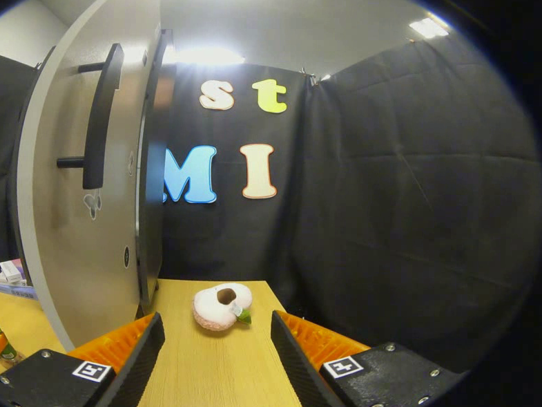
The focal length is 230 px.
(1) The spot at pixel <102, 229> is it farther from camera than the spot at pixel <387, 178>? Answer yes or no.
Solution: No.
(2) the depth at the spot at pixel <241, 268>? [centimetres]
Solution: 99.9 cm.
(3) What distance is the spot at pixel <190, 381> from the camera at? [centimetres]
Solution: 30.4 cm.
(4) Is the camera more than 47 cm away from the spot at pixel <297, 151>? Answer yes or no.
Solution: Yes.
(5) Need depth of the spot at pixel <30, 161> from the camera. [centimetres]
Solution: 6.4 cm.
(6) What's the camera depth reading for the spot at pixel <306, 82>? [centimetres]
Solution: 120.4 cm.
